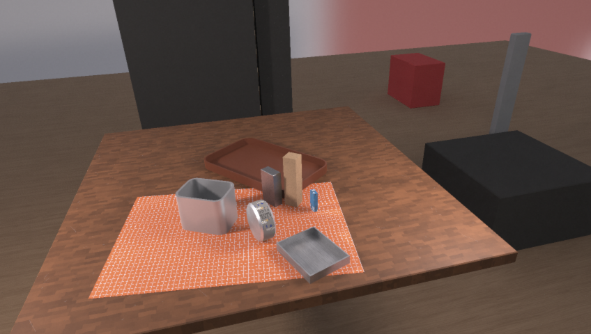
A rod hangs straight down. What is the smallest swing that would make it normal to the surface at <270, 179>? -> approx. 90 degrees
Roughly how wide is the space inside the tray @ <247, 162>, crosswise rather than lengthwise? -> approx. 19.7 cm
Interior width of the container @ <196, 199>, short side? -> approx. 7.6 cm
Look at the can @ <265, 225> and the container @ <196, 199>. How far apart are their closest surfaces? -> approx. 4.0 cm
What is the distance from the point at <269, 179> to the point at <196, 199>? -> approx. 18.0 cm
